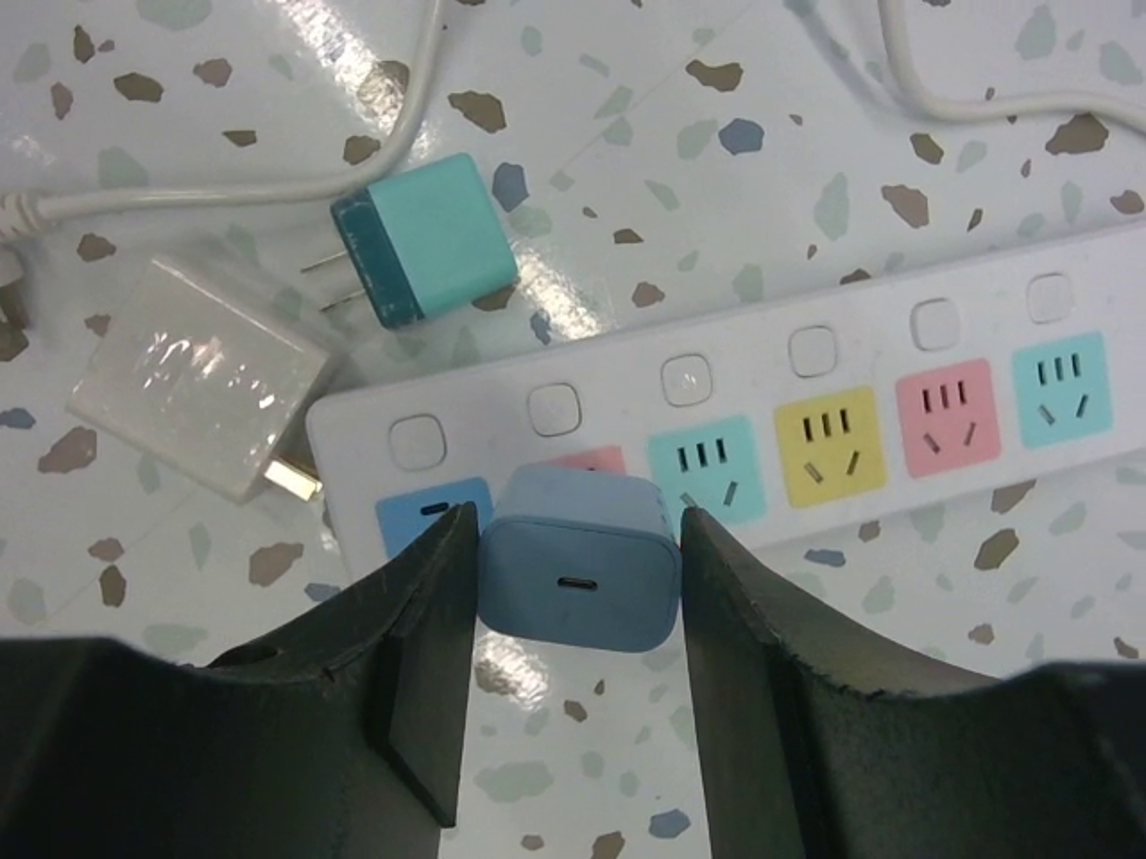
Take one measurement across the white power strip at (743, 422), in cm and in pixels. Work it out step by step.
True size ≈ 7.5 cm
Edge pixels: (721, 314), (769, 543)
Apparent size = √((769 - 721)² + (543 - 314)²) = 234 px
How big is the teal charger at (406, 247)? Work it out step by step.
True size ≈ 4.4 cm
Edge pixels: (357, 268), (495, 212)
Apparent size = √((495 - 357)² + (268 - 212)²) = 149 px
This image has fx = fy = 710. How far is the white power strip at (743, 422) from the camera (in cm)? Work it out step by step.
Depth = focal length · true size / apparent size = 710 · 7.5 / 234 = 22.8 cm
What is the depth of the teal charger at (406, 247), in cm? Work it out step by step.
Depth = focal length · true size / apparent size = 710 · 4.4 / 149 = 21.0 cm
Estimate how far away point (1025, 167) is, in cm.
25.4
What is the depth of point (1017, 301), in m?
0.228
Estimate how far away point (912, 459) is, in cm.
23.0
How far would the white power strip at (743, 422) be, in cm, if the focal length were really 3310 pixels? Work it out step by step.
Depth = focal length · true size / apparent size = 3310 · 7.5 / 234 = 106.1 cm
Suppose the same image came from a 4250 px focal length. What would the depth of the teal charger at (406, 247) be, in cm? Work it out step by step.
Depth = focal length · true size / apparent size = 4250 · 4.4 / 149 = 125.5 cm
